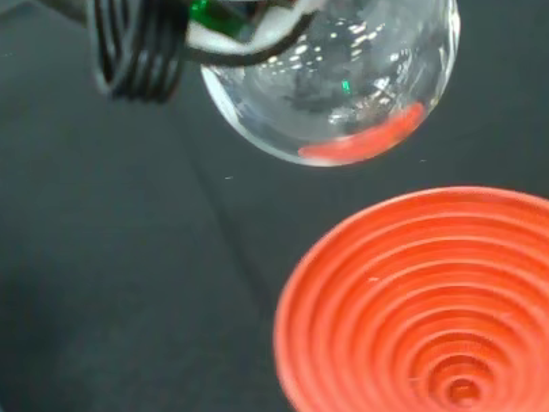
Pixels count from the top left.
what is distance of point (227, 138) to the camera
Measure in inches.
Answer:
14.9 inches.
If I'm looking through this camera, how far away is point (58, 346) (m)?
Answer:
0.316 meters.
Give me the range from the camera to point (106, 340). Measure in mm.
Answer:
312 millimeters.
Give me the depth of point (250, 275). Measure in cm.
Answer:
31.8 centimeters.
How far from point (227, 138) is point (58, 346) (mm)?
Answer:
123 millimeters.
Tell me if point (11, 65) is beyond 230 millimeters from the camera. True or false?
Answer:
True.
